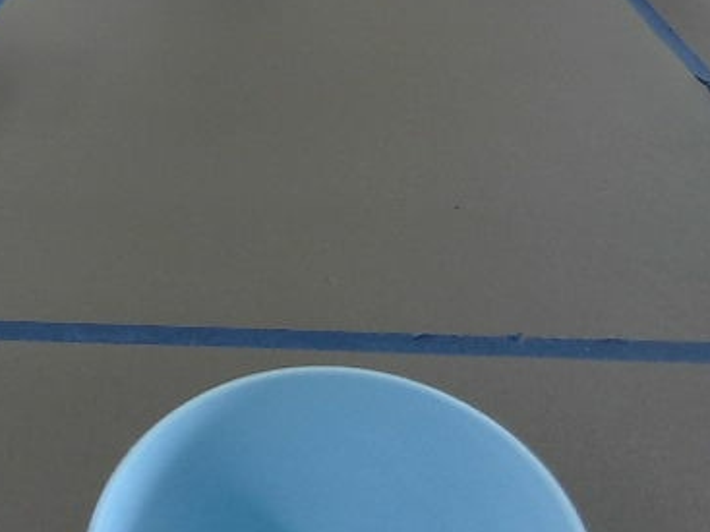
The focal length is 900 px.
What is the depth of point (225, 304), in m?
0.319
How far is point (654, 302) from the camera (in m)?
0.314
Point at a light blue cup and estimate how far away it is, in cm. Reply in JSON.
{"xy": [287, 474], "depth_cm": 17.7}
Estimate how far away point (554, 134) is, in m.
0.414
